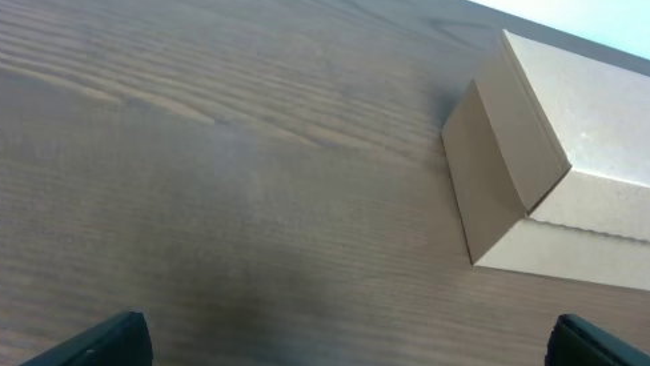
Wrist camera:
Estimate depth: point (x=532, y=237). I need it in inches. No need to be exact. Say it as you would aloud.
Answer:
ten inches
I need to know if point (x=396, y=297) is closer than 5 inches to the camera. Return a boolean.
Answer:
false
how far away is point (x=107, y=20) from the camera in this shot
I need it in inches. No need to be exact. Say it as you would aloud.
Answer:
thirteen inches
